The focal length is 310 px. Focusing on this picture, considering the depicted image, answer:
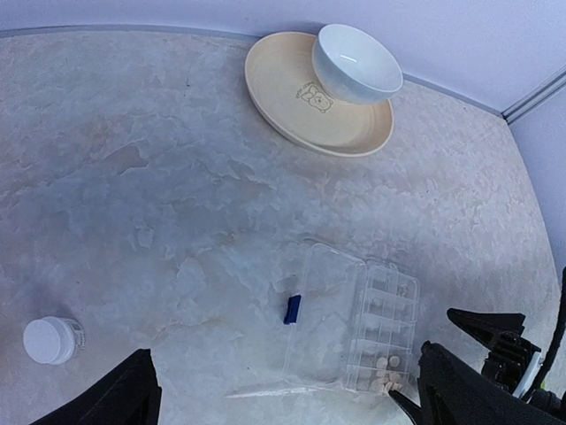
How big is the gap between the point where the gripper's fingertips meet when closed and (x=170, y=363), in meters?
0.17

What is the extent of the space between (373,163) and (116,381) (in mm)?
357

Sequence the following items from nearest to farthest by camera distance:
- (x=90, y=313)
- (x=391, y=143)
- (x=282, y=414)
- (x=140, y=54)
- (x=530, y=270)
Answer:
(x=90, y=313), (x=282, y=414), (x=140, y=54), (x=391, y=143), (x=530, y=270)

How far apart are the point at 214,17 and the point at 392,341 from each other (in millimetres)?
457

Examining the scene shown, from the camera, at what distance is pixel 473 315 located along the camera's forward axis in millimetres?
248

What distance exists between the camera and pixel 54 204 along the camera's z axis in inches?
8.87

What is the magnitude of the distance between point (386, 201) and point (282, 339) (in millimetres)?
200

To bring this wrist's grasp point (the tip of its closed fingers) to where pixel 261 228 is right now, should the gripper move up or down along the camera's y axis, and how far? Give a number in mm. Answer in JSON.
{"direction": "up", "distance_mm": 36}

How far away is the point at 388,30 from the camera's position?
414mm

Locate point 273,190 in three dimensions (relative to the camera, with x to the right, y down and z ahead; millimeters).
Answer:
(-10, -22, 308)

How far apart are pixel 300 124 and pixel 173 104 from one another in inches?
5.56

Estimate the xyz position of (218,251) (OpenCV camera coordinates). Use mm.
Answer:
(-57, 33, 267)

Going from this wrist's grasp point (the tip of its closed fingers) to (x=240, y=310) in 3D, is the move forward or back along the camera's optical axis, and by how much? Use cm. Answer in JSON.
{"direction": "forward", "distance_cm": 16.2}

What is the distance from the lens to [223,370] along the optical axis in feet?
0.76

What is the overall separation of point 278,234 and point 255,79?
0.18 m

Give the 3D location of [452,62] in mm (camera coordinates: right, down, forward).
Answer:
(317, -283, 483)

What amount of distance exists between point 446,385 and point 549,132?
0.82 m

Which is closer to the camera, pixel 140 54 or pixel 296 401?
pixel 296 401

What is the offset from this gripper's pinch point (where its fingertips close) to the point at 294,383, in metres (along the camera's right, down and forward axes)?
(0.008, 0.099, 0.153)

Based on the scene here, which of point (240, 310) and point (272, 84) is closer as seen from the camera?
point (240, 310)

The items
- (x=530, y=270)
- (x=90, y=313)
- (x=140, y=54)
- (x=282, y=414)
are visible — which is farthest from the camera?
(x=530, y=270)

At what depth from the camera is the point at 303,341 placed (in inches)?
10.40

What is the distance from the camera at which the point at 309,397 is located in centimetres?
24.6

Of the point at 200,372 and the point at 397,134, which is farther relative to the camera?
the point at 397,134

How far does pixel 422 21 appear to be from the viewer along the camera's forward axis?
394 mm

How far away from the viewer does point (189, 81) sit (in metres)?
0.32

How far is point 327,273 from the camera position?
29.7 cm
